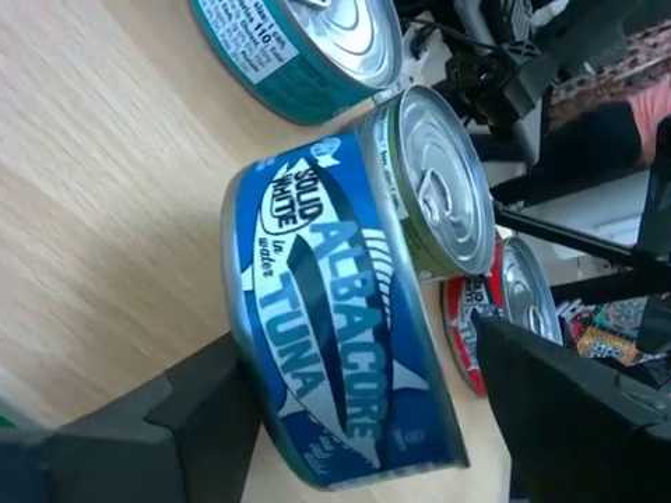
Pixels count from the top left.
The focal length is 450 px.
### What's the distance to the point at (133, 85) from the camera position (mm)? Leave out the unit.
119

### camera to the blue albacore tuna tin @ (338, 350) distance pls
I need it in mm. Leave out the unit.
75

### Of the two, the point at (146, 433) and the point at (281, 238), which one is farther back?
point at (281, 238)

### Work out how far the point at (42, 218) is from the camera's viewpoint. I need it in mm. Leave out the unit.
94

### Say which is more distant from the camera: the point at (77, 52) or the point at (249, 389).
point at (77, 52)

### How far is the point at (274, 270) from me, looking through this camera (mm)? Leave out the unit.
79

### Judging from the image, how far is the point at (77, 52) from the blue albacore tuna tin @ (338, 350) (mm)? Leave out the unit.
96

